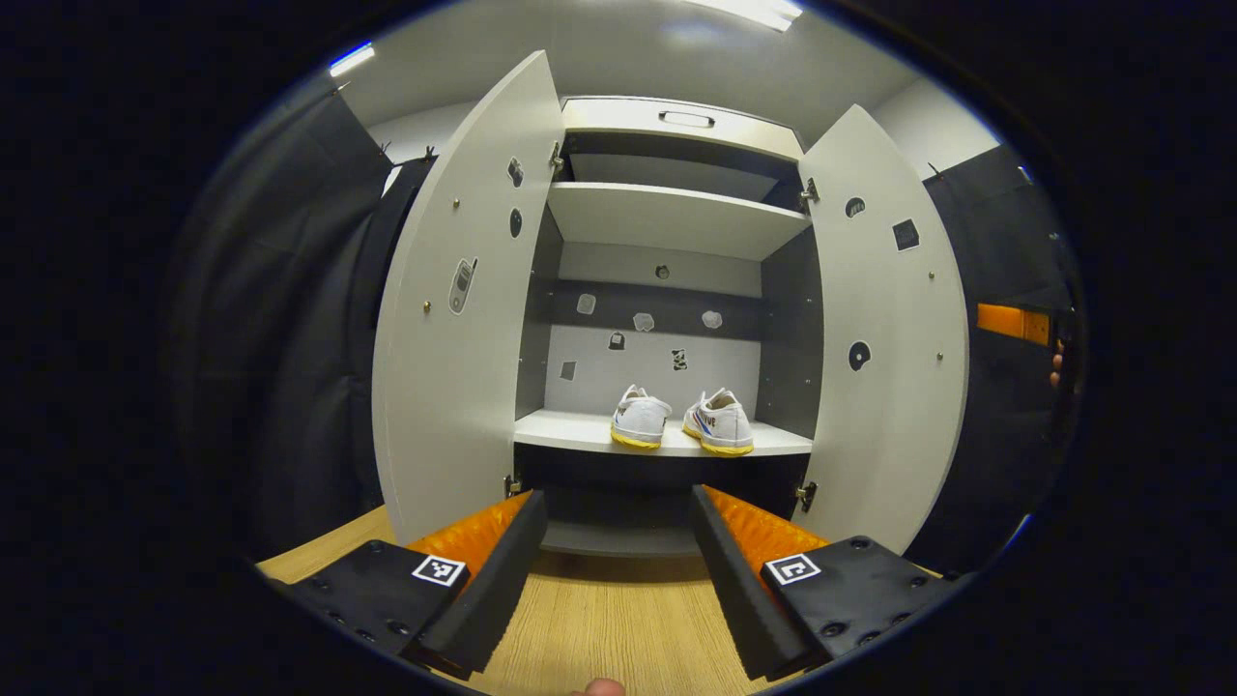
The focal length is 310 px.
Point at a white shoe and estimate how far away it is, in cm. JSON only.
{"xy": [642, 412], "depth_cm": 38.6}
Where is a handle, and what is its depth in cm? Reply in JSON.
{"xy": [693, 124], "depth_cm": 44.2}
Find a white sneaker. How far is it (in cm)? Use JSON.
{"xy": [715, 419], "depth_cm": 37.8}
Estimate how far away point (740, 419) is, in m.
0.364
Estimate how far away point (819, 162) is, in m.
0.366
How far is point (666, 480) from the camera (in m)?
0.718
